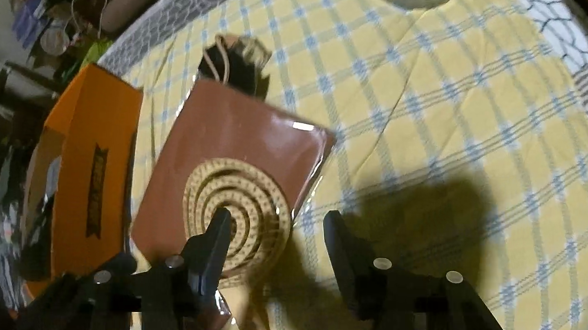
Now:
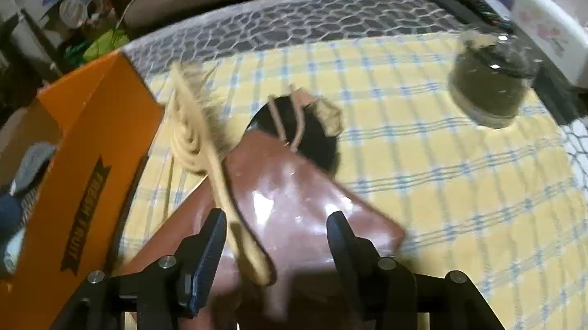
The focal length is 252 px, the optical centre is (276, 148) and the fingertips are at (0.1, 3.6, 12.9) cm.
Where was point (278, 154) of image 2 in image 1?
[216, 93]
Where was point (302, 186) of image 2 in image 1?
[238, 112]
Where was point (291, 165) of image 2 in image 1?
[226, 98]
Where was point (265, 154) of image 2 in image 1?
[208, 95]
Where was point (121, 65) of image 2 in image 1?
[93, 73]
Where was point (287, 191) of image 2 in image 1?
[227, 120]
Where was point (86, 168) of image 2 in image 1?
[88, 156]
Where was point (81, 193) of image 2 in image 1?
[89, 175]
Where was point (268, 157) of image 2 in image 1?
[210, 97]
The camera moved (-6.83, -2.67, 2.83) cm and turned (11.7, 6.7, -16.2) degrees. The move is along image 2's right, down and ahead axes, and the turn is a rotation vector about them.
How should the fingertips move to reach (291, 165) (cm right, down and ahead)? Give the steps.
Same point in image 1: (226, 98)
Lens distortion: small
Without the rotation = (226, 98) rotated by (-11.7, -6.7, 16.2) degrees = (205, 133)
Shift in x = 205 − 291 = -86 px
Pixels from centre = 205 − 276 = -71 px
Depth = (focal length × move right − pixels from centre × move ahead) / shift = (252 × (-6.83) − (-71) × 2.83) / (-86) = (-1721.16 − (-200.93)) / (-86) = -1520.23 / (-86) = 17.7 cm
Right of the camera = (x − centre x) × depth / focal length = (291 − 276) × 17.7 / 252 = 1.1 cm
Down from the camera = (y − centre y) × depth / focal length = (165 − 148) × 17.7 / 252 = 1.2 cm
From the fingertips = (right, down, depth) − fingertips = (1.1, 1.2, 17.7) − (0.1, 3.6, 12.9) = (1.0, -2.4, 4.8) cm
Would the fingertips close on that exact spot? no
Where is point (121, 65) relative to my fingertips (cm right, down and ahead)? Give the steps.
Same point in image 1: (93, 73)
Lens distortion: too large to triangulate
Depth by eye ≈ 19.7 cm
Right of the camera ≈ -14.8 cm
Down from the camera ≈ -8.0 cm
From the fingertips = (right, down, depth) − fingertips = (-14.8, -8.0, 19.7) − (0.1, 3.6, 12.9) = (-14.9, -11.6, 6.8) cm
Would the fingertips close on that exact spot? no
